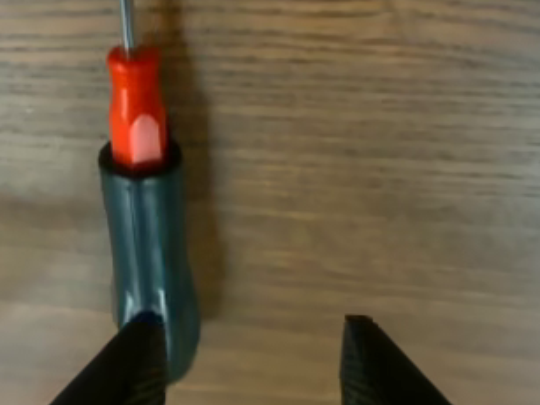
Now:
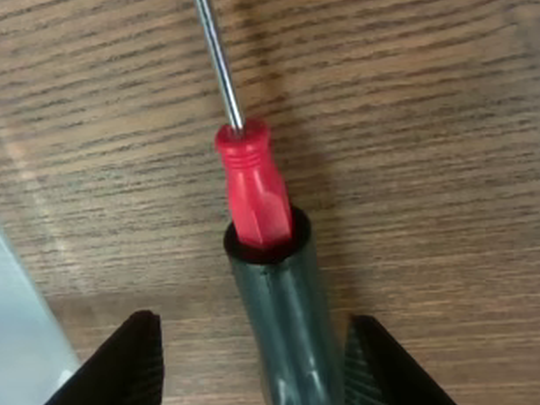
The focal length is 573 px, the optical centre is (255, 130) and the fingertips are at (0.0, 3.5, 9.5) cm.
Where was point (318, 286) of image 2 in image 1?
[181, 219]
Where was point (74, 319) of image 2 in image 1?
out of view
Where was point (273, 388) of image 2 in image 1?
[121, 302]
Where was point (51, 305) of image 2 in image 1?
out of view
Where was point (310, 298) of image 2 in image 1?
[170, 225]
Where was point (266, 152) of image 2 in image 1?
[153, 80]
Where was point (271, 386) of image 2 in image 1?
[120, 300]
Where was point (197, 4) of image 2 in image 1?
out of view
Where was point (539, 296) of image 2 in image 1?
[372, 263]
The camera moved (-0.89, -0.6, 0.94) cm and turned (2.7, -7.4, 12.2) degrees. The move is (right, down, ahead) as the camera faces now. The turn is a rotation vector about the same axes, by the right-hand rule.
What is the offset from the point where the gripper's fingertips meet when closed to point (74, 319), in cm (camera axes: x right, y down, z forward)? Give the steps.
In image 1: out of view, so can't triangulate
Depth by eye ≈ 15.1 cm
Right of the camera = (x - centre x) · depth / focal length = (74 - 255) · 15.1 / 573 = -4.8 cm
Down from the camera = (y - centre y) · depth / focal length = (319 - 130) · 15.1 / 573 = 5.0 cm
Offset = (right, down, depth) - fingertips = (-4.8, 5.0, 15.1) - (0.0, 3.5, 9.5) = (-4.8, 1.5, 5.6) cm
Between the fingers? no
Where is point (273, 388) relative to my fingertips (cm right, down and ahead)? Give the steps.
In image 1: (121, 302)
Lens distortion: small
Without the rotation = (121, 302) rotated by (-2.7, 7.4, -12.2) degrees = (237, 345)
Shift in y = 345 - 388 = -43 px
Pixels from centre = 345 - 130 = 215 px
Depth = (focal length · move down - pixels from centre · move ahead) / shift = (573 · (-0.6) - 215 · 0.94) / (-43) = (-343.8 - 202.1) / (-43) = -545.9 / (-43) = 12.7 cm
Right of the camera = (x - centre x) · depth / focal length = (273 - 255) · 12.7 / 573 = 0.4 cm
Down from the camera = (y - centre y) · depth / focal length = (388 - 130) · 12.7 / 573 = 5.7 cm
Offset = (right, down, depth) - fingertips = (0.4, 5.7, 12.7) - (0.0, 3.5, 9.5) = (0.4, 2.2, 3.2) cm
Between the fingers? no
